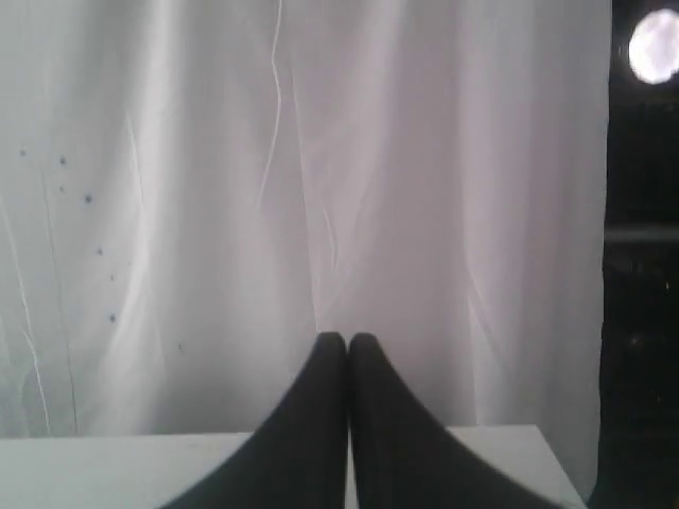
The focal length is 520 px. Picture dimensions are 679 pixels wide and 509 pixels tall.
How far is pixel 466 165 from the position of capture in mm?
637

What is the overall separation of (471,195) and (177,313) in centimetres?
42.4

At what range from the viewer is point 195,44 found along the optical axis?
63.6 centimetres

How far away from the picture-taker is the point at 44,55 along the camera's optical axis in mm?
644

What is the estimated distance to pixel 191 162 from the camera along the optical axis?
2.188ft

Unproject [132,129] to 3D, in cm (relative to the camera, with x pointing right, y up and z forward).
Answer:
(-25.9, 12.8, 66.2)

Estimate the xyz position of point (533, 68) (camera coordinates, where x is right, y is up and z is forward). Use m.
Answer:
(0.225, 0.189, 0.609)

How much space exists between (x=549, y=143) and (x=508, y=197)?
0.078 metres

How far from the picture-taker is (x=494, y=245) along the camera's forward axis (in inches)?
26.37

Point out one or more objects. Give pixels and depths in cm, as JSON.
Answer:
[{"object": "white curtain", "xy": [213, 213], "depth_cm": 68.5}]

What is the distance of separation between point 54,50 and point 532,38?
1.867 feet

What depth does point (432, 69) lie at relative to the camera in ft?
2.033

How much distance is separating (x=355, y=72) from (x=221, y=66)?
164 mm

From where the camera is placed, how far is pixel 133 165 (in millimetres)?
672

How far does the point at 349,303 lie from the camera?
0.707 m
